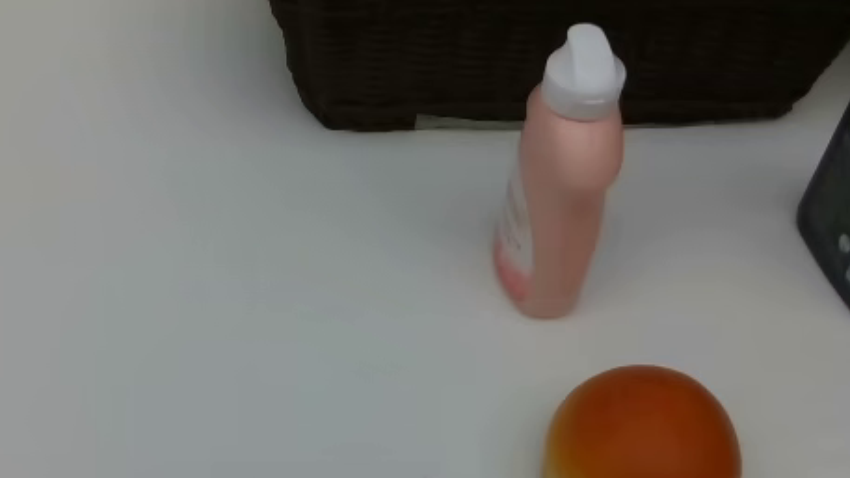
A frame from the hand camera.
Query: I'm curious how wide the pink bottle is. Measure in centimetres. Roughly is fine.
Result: approx. 4 cm
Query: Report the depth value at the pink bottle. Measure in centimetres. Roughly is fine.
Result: approx. 42 cm
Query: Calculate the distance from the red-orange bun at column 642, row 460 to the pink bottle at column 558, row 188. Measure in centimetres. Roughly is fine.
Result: approx. 11 cm
